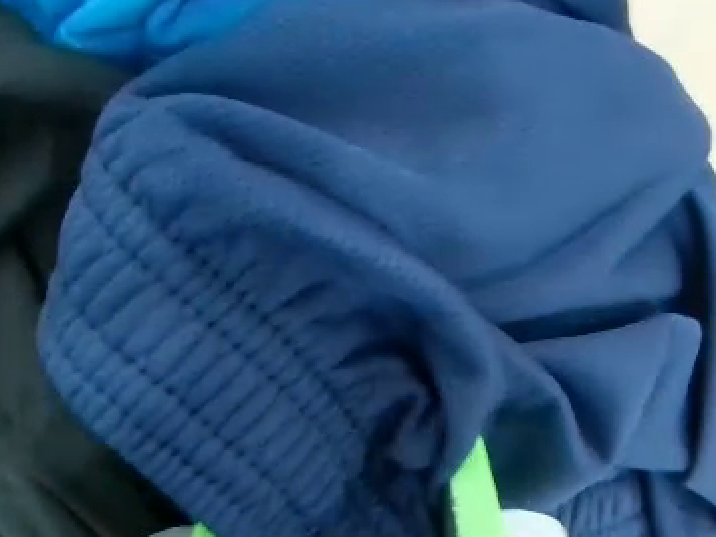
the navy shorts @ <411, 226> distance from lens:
0.120 m.
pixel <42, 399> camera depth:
0.139 m.
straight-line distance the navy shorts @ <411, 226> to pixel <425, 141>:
0.016 m.
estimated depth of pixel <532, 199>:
0.128 m.
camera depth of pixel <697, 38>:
0.251 m.
